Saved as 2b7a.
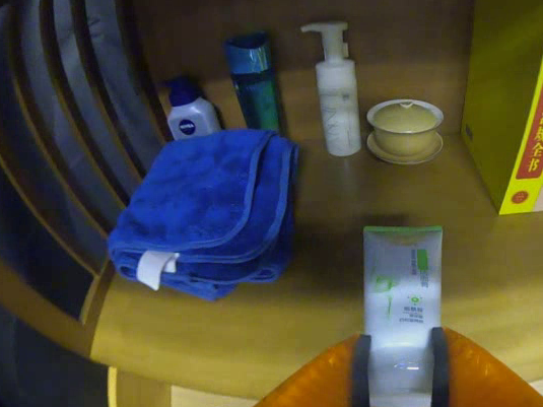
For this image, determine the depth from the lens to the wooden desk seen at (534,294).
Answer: approximately 0.198 m
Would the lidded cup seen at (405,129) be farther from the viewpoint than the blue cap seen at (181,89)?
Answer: no
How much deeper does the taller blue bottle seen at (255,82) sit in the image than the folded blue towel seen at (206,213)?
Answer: approximately 0.069 m
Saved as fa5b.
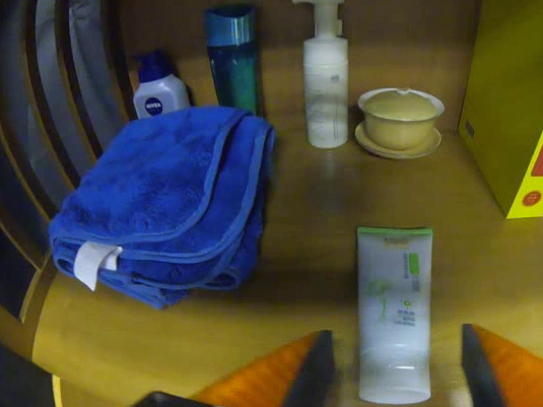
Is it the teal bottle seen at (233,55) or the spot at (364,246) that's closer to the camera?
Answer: the spot at (364,246)
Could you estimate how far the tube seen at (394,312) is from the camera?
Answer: approximately 0.165 m
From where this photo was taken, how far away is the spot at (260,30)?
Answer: approximately 0.313 m
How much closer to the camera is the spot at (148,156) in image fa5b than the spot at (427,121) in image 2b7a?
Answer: 0.067 m
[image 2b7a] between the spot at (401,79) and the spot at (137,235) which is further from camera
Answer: the spot at (401,79)
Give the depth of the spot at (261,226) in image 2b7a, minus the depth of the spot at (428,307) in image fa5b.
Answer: 0.117 m
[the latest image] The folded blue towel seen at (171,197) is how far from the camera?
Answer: approximately 0.227 m
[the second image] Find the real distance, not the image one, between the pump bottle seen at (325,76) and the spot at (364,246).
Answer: approximately 0.193 m
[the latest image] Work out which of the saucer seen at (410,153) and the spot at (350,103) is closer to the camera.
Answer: the saucer seen at (410,153)
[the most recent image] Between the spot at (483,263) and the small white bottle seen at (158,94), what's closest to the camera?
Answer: the spot at (483,263)
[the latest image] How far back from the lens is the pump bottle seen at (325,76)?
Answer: approximately 0.299 m
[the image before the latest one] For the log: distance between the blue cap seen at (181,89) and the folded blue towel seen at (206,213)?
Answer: approximately 0.201 m
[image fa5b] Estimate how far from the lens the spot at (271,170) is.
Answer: approximately 0.341 m
